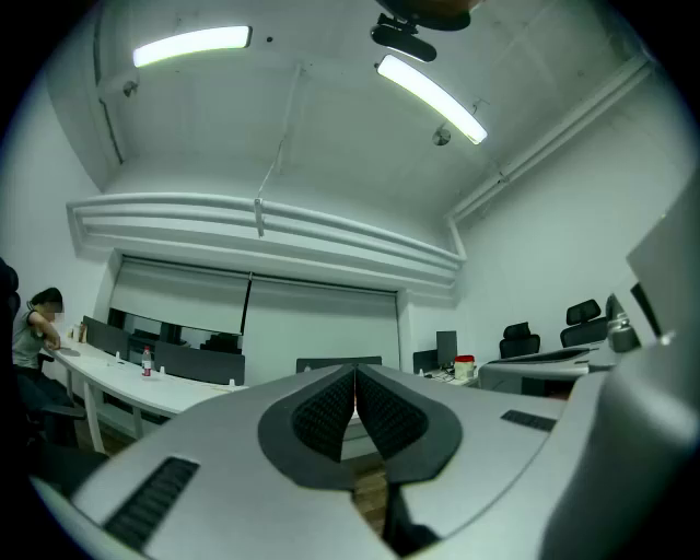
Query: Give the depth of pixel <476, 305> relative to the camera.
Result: 2.06 m.
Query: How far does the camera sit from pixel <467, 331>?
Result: 2.10 m.
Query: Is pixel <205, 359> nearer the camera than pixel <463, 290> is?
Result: Yes.
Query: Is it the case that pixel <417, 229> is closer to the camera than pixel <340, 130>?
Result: No.
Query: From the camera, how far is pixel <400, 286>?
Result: 2.08 m.
